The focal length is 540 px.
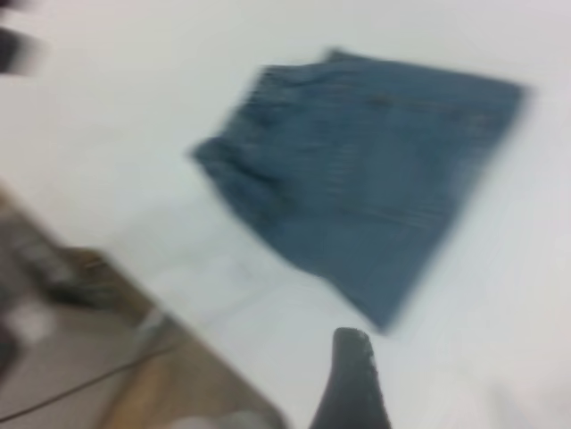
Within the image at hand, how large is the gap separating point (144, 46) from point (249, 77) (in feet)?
0.594

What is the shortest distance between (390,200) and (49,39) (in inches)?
23.44

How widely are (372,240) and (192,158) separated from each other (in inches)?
9.94

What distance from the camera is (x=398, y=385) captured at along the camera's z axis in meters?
0.501

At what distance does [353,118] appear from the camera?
58.9cm

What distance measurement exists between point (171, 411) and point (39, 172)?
0.390 metres

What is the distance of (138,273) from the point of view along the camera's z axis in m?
0.650

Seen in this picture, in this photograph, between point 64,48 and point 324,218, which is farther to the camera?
point 64,48

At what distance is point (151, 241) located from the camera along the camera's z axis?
0.655 meters

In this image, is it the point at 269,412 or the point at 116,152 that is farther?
the point at 116,152

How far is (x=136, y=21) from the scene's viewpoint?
2.506 feet

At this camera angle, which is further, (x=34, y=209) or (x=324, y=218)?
(x=34, y=209)

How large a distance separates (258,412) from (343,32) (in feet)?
1.394

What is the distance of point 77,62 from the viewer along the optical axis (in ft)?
2.596

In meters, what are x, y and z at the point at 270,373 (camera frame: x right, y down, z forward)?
(-0.011, 0.157, 0.554)

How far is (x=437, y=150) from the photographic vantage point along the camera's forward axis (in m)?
0.540

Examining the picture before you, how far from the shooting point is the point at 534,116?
51.3cm

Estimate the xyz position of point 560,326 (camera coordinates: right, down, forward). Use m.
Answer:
(0.237, 0.091, 0.465)

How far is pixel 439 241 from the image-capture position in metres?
0.519

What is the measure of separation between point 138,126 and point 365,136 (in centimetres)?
30.9

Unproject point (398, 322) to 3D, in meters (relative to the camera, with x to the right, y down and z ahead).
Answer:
(0.111, 0.098, 0.516)
